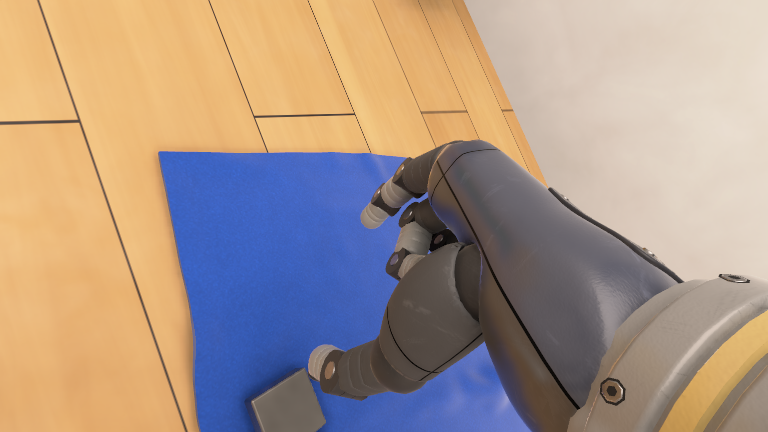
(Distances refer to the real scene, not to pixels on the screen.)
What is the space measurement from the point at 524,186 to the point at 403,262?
7.4cm

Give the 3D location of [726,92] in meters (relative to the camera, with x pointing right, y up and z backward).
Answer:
(0.987, 0.356, -1.050)

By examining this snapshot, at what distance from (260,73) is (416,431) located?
1.240 ft

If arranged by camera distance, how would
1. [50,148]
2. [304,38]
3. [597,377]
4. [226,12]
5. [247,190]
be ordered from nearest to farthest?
[597,377] < [50,148] < [247,190] < [226,12] < [304,38]

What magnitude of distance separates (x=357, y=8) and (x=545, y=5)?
1120 millimetres

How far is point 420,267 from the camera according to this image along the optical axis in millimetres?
106

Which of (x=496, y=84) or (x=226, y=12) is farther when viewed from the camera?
(x=496, y=84)

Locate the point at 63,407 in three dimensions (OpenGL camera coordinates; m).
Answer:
(-0.178, -0.106, -0.203)

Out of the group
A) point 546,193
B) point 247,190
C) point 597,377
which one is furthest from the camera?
point 247,190

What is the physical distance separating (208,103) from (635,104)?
134.6 centimetres

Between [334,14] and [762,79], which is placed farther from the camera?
[762,79]

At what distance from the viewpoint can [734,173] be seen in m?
1.07

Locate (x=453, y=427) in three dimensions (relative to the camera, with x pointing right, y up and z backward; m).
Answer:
(0.071, -0.215, -0.370)

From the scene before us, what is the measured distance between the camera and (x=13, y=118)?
230 mm

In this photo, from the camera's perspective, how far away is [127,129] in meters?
0.27

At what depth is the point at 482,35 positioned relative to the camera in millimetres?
1494

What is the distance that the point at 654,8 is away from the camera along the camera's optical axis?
111.7 cm

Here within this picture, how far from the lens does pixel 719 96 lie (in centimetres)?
106.2

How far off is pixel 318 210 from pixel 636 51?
130.6 centimetres

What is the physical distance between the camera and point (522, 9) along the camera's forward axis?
4.496ft

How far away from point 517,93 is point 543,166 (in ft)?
1.01

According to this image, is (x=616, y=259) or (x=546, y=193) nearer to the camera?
(x=616, y=259)

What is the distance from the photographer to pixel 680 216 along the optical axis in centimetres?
118.3
